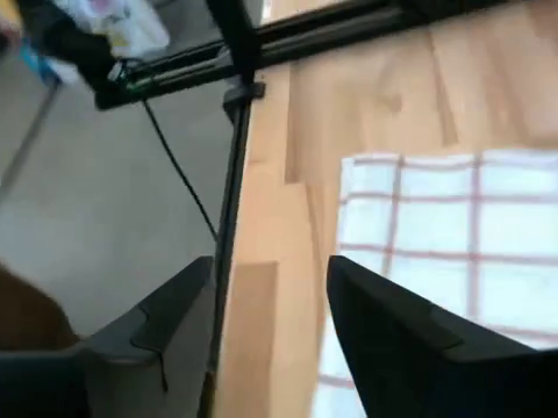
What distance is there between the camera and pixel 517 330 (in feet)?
0.97

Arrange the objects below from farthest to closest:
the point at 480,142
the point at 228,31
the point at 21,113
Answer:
the point at 21,113, the point at 228,31, the point at 480,142

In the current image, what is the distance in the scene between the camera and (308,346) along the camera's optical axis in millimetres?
326

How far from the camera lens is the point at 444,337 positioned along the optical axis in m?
0.06

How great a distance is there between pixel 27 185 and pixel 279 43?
5.622 ft

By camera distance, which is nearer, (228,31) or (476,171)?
(476,171)

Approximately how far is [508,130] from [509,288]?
0.17 m

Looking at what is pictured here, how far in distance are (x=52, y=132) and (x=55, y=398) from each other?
7.508ft

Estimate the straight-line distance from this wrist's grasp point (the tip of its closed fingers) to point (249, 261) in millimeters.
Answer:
280

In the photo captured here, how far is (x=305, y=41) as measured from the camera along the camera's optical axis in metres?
0.55

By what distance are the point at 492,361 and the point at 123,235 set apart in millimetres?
1473

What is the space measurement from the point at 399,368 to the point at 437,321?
0.45 inches

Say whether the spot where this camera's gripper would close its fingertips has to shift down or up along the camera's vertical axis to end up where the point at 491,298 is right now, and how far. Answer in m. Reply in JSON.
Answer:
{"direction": "down", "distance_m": 0.052}

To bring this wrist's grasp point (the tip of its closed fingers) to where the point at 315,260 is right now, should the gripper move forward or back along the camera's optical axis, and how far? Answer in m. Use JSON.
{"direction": "forward", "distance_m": 0.257}

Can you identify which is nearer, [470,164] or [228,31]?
[470,164]

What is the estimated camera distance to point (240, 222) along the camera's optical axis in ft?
1.36

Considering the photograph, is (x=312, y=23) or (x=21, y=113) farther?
(x=21, y=113)

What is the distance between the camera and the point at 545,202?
342mm

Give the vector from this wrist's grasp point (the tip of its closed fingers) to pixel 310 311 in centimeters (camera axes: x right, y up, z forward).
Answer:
(2.9, -7.3, 23.2)

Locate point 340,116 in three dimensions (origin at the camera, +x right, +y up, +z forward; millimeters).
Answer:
(73, 113, 468)

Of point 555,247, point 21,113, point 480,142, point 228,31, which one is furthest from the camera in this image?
point 21,113

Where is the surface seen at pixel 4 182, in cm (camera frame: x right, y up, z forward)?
(-143.0, 13.7, 181.1)

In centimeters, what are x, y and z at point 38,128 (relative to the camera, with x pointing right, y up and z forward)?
(-135.6, 45.8, 199.0)

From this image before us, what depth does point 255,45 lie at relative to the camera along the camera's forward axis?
1.799 ft

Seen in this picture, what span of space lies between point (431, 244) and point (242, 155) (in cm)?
24.3

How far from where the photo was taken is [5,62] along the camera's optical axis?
103.97 inches

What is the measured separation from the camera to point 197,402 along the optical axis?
0.08 metres
